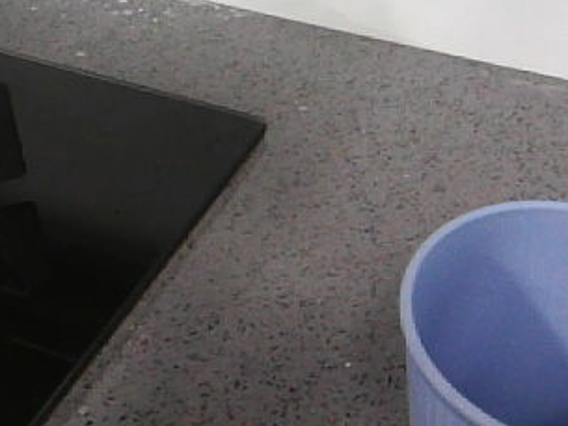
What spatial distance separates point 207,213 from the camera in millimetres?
402

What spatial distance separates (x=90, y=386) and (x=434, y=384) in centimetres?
17.0

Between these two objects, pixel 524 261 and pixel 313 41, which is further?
pixel 313 41

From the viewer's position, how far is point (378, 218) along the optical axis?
0.40 meters

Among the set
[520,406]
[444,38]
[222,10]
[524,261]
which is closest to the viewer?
[524,261]

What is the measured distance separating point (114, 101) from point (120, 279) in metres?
0.12

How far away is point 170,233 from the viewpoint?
15.03 inches

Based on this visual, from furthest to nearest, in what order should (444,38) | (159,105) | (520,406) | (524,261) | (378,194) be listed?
(444,38) > (159,105) > (378,194) > (520,406) > (524,261)

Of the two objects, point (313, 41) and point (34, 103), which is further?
point (313, 41)

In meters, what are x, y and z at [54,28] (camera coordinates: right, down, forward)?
(-0.127, -0.103, 0.511)

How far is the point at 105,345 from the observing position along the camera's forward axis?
347 millimetres

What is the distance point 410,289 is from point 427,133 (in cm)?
22.4

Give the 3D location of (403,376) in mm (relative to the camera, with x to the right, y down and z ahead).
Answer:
(44, 60, 335)

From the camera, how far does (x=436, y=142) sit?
43.3 centimetres

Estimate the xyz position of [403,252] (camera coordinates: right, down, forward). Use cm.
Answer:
(5.0, 1.6, 38.2)

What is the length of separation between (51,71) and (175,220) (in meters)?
0.13

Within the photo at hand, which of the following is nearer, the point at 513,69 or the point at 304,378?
the point at 304,378

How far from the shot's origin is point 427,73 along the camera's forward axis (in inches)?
18.58

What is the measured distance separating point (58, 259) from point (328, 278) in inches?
4.31

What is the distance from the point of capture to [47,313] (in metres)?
0.35

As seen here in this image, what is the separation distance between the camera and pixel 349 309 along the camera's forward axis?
14.13 inches

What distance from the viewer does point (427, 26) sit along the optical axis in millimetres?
485
